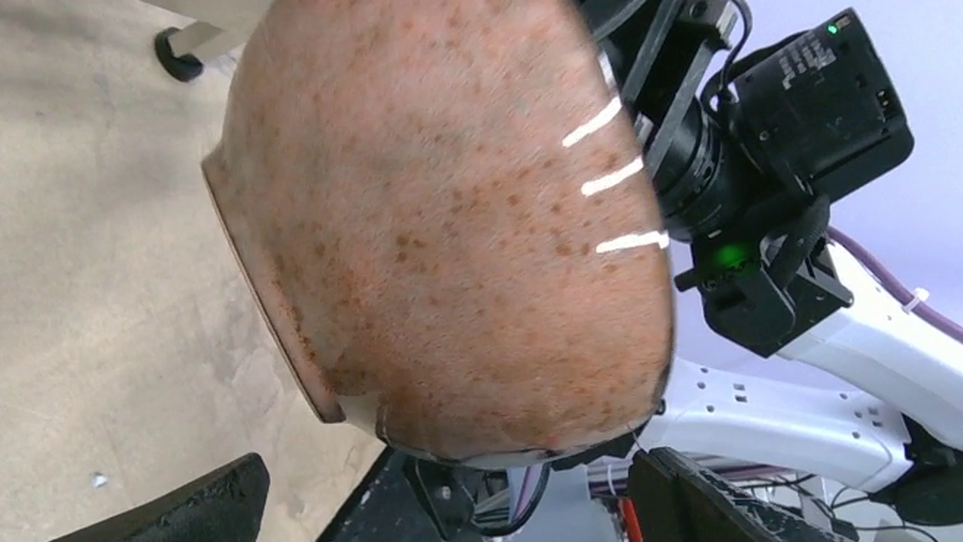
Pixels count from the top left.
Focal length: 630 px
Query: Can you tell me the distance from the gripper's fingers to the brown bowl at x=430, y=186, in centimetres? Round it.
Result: 7 centimetres.
